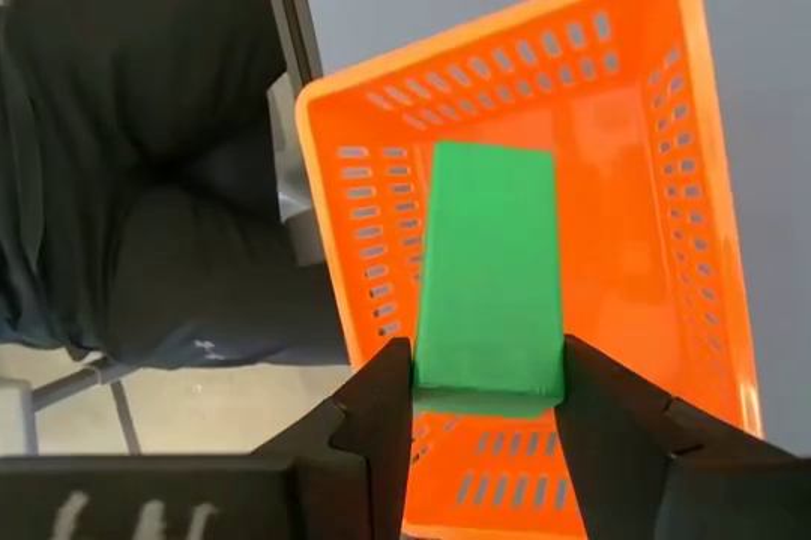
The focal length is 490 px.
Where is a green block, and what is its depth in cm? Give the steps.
Location: (488, 368)
Endpoints: (422, 279), (559, 279)
Apparent size = 559 - 422 = 137 px
Actual size: about 2.8 cm
Depth = focal length * actual size / apparent size = 490 * 2.8 / 137 = 10.0 cm
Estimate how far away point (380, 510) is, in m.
0.068
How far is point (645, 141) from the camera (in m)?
0.164
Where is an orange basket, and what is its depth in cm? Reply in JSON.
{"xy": [569, 77], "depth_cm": 15.6}
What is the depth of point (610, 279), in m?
0.177
